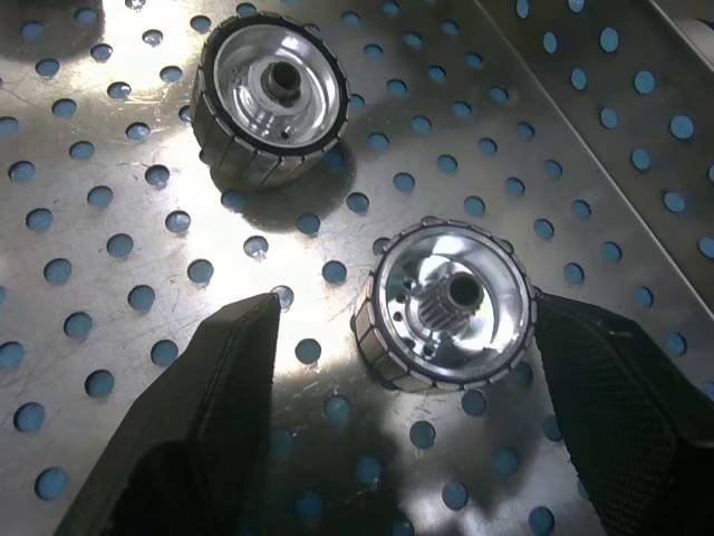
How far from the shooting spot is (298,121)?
0.110 meters

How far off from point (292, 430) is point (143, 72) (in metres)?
0.106

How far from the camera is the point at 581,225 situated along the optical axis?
0.130m

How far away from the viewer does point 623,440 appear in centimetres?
6.9

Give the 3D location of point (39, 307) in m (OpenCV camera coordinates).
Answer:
(-0.072, 0.009, 0.099)

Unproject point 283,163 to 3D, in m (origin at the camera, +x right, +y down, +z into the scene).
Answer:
(-0.017, -0.026, 0.105)

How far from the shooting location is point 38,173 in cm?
10.9

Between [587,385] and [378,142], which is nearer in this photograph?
[587,385]

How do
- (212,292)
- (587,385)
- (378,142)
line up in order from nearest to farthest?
1. (587,385)
2. (212,292)
3. (378,142)

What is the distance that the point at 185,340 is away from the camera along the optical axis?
10.1 cm

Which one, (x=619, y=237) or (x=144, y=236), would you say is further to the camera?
(x=619, y=237)

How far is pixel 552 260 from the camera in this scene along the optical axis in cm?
12.6

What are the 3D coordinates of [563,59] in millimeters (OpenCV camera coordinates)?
(67, -67, 138)

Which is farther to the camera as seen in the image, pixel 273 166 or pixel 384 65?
pixel 384 65

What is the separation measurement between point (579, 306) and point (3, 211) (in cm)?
13.5

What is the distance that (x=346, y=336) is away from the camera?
0.354 ft

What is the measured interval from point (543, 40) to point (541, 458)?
12.7cm

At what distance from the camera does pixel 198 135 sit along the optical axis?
109 mm

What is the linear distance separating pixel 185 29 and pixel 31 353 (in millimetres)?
100

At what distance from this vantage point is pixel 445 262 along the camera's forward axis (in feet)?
0.318

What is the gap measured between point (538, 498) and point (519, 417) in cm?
1.9

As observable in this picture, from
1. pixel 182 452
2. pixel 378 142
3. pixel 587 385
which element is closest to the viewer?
pixel 182 452

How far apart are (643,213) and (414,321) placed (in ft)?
0.305
